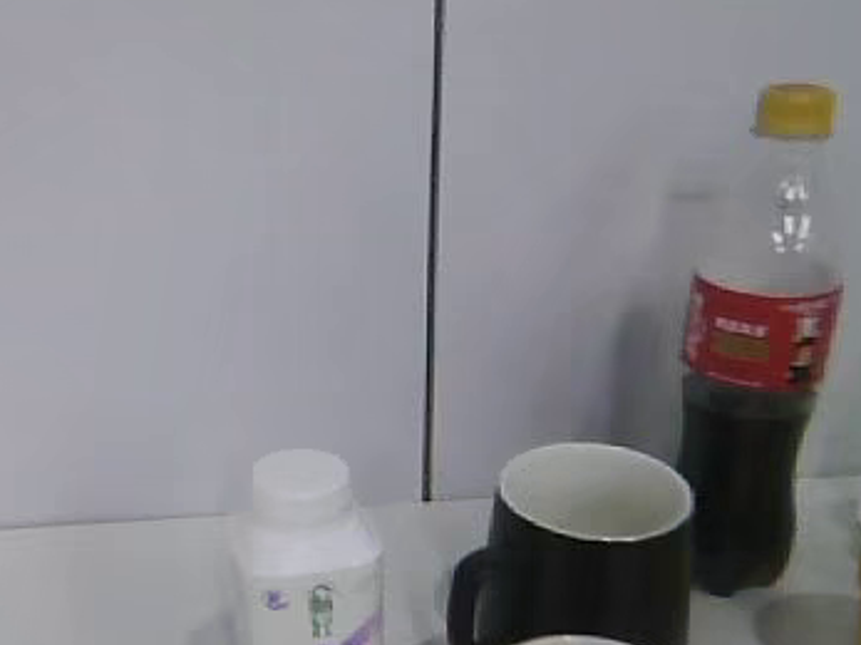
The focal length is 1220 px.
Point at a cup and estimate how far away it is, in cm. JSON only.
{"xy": [586, 554], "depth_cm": 49.1}
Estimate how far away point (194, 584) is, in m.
0.620
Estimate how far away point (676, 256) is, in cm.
62.5
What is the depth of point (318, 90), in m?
0.574
